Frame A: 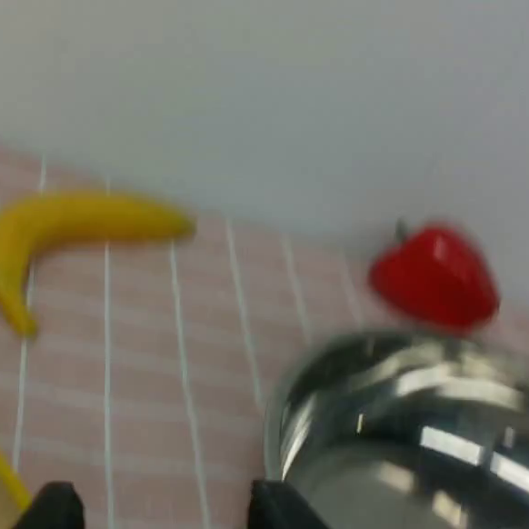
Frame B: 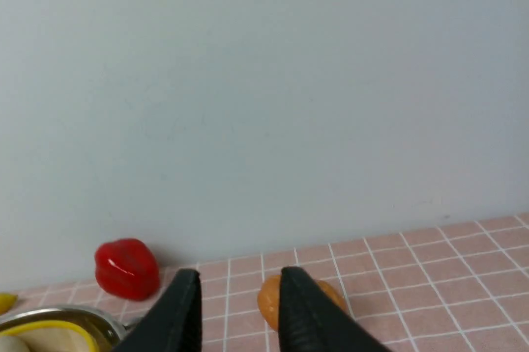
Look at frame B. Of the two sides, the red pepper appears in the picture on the left.
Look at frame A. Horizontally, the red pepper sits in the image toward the right.
